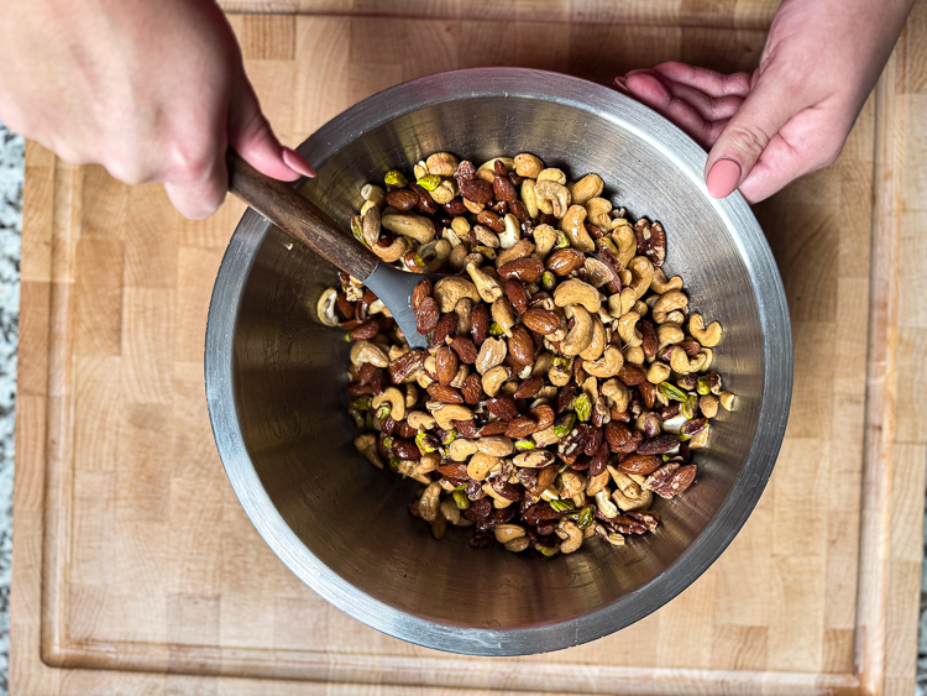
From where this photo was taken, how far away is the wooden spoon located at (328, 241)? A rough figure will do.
16 in
